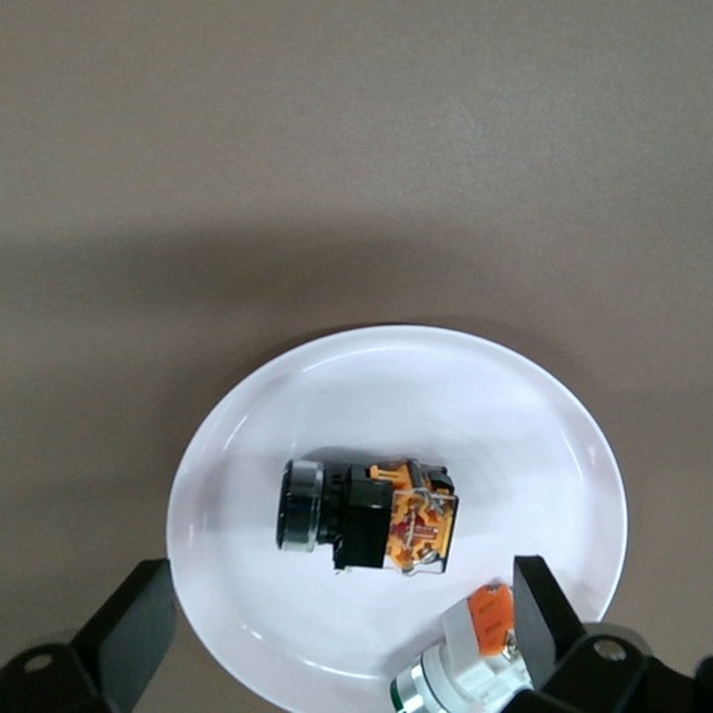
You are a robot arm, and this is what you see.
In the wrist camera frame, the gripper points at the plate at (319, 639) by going down.
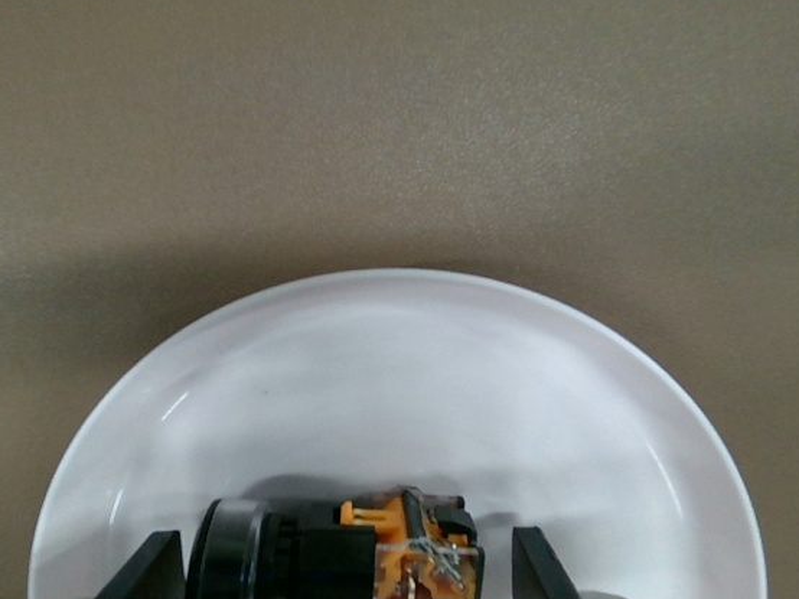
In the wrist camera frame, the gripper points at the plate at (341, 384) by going up.
